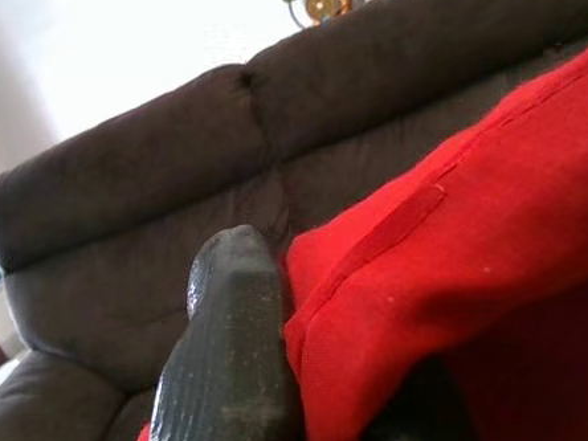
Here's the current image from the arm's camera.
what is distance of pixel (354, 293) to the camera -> about 2.3 inches
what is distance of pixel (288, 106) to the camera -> about 36.1 inches
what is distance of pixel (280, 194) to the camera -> about 38.1 inches
